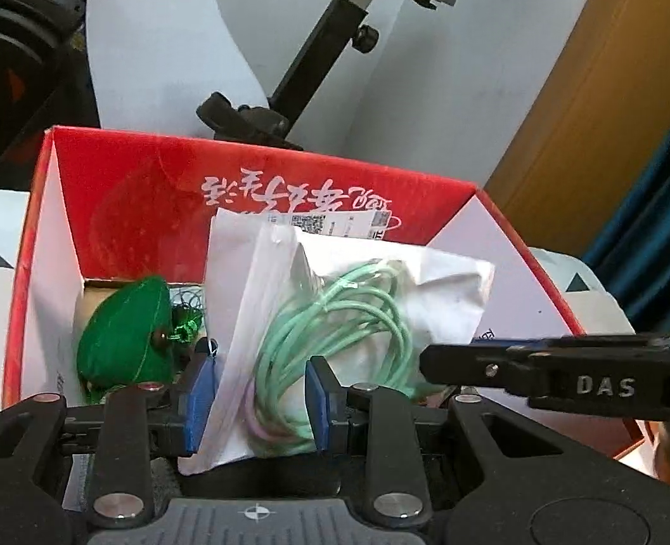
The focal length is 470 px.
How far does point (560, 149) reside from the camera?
69.0 cm

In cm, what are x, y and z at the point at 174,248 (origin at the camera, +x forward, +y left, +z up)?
(29.5, 10.4, 1.5)

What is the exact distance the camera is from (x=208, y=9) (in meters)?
0.80

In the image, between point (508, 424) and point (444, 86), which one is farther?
point (444, 86)

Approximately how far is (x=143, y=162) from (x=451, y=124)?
0.77 metres

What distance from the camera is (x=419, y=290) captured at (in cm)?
19.9

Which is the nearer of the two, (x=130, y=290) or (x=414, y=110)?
(x=130, y=290)

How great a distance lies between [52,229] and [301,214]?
0.16m

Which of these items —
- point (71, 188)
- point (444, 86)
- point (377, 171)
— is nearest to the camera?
point (71, 188)

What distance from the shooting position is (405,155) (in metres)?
1.03

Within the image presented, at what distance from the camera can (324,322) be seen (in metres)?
0.17

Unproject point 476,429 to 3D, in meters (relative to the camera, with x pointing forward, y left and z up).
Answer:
(0.087, -0.029, -0.031)

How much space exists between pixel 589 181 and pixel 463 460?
83.6cm

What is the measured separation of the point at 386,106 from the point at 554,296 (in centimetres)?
91.3

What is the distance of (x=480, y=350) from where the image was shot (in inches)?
7.37

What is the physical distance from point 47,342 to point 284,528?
15.7 centimetres

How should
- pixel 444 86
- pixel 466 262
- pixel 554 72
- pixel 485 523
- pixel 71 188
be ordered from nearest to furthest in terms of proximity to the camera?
1. pixel 485 523
2. pixel 466 262
3. pixel 71 188
4. pixel 554 72
5. pixel 444 86

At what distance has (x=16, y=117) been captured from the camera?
0.66 meters

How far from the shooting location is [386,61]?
1.11m

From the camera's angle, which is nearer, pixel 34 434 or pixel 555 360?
pixel 34 434

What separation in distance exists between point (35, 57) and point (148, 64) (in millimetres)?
201

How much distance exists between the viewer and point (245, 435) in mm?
157

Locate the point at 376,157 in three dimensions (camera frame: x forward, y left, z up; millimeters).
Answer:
(1145, -106, 282)
